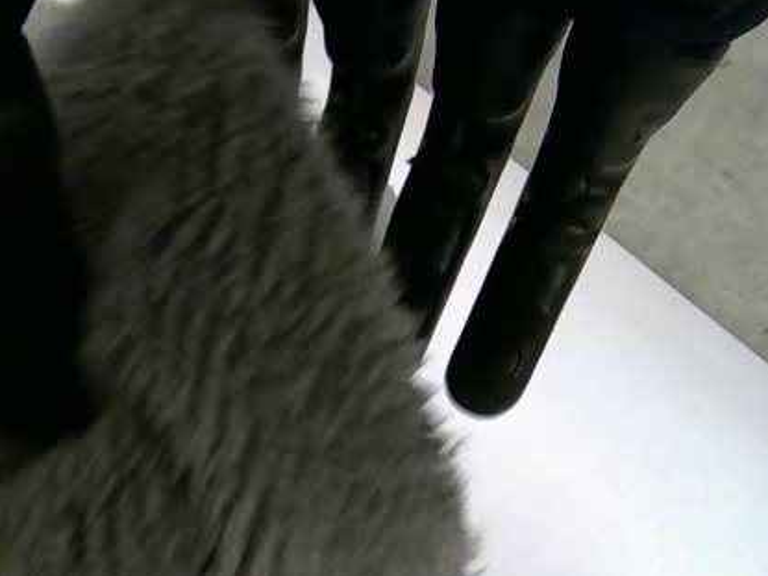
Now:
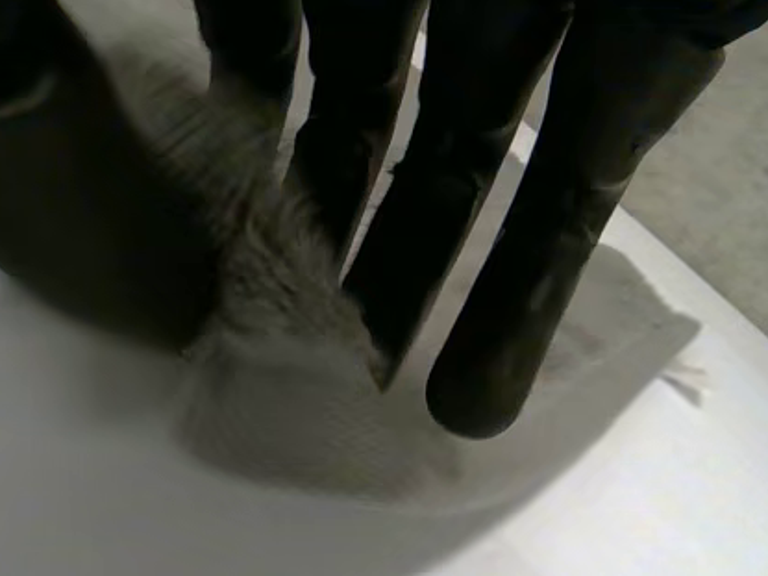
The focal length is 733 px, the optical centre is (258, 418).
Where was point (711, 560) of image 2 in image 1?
out of view
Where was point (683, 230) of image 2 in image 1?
[649, 236]
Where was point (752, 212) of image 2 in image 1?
[715, 215]
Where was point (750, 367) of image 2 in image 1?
[695, 380]
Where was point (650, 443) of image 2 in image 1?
[510, 482]
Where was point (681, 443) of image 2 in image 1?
[555, 478]
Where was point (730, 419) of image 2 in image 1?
[636, 443]
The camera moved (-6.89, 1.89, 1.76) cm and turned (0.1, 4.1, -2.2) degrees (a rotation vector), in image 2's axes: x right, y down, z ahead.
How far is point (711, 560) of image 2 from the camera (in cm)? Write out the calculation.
Same point in image 1: out of view, so can't triangulate
Depth by eye ≈ 22.8 cm
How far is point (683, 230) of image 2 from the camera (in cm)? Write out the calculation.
Same point in image 1: (649, 236)
Lens distortion: small
Without the rotation = (649, 236) rotated by (-0.1, -4.1, 2.2) degrees = (590, 257)
Parallax in x = 590 - 683 = -93 px
Pixels from centre = 590 - 258 = 332 px
Depth = (focal length * move right - pixels from centre * move ahead) / parallax = (733 * (-6.89) - 332 * 1.76) / (-93) = (-5050.37 - 584.32) / (-93) = -5634.69 / (-93) = 60.6 cm
